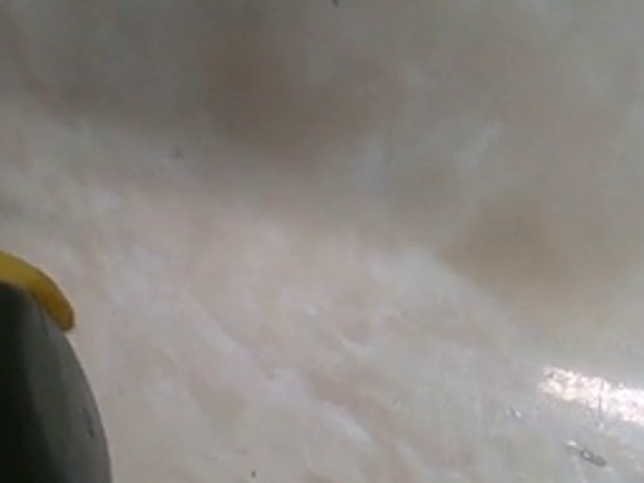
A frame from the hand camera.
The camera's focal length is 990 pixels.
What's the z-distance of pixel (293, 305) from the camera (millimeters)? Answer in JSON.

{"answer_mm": 259}

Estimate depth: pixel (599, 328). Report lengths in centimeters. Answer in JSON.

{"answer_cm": 20}

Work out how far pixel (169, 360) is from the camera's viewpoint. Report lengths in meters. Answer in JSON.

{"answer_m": 0.30}

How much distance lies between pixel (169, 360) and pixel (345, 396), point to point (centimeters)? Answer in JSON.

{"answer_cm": 7}

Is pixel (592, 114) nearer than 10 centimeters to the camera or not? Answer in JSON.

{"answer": false}

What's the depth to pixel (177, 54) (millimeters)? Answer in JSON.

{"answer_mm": 268}

